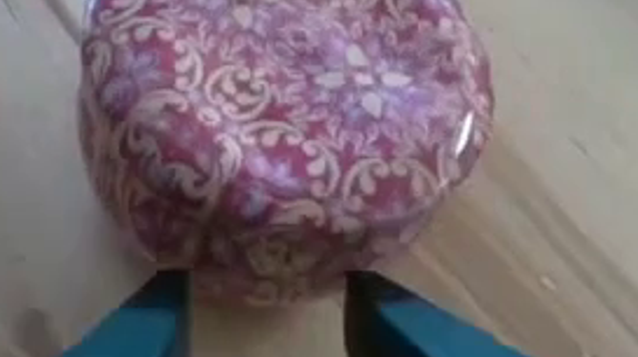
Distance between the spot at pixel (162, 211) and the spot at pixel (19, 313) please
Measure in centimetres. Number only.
4.2
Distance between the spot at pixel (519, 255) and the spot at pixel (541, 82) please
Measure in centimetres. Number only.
4.5
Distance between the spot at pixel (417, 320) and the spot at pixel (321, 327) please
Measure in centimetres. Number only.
4.8
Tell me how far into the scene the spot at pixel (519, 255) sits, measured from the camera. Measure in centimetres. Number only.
15.3
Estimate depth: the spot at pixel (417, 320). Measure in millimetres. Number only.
88
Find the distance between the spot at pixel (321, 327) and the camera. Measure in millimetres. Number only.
134
